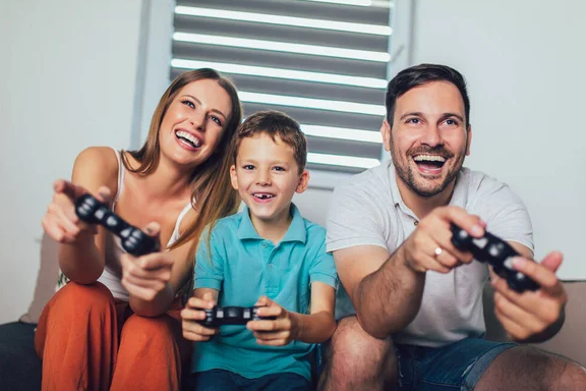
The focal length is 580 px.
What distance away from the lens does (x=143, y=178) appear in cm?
162

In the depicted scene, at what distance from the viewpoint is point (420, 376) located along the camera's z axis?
1395mm

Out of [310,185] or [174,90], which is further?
[310,185]

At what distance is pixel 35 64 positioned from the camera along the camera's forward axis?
2243 mm

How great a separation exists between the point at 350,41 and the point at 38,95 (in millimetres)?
1267

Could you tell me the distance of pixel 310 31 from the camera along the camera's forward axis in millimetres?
2414

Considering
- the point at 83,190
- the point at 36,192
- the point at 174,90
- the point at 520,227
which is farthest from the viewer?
the point at 36,192

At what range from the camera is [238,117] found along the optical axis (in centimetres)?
168

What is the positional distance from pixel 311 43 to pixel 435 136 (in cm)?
112

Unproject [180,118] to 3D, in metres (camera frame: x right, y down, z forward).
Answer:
(-0.30, -0.21, 1.57)

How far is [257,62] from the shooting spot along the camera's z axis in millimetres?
2387

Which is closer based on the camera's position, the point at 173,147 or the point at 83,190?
the point at 83,190

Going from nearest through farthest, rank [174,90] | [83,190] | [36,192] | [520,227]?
[83,190] < [520,227] < [174,90] < [36,192]

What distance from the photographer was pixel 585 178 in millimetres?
2291

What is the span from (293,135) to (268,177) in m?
0.14

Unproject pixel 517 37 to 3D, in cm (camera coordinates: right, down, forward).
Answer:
(89, -63, 231)

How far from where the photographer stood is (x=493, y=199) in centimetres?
147

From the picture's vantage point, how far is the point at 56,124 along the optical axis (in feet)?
7.27

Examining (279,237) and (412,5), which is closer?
(279,237)

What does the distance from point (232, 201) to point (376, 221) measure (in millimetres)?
465

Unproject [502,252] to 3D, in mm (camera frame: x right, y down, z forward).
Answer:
(304, 82, 841)

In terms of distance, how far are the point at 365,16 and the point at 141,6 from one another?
918 mm

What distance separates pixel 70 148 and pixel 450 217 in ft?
5.63
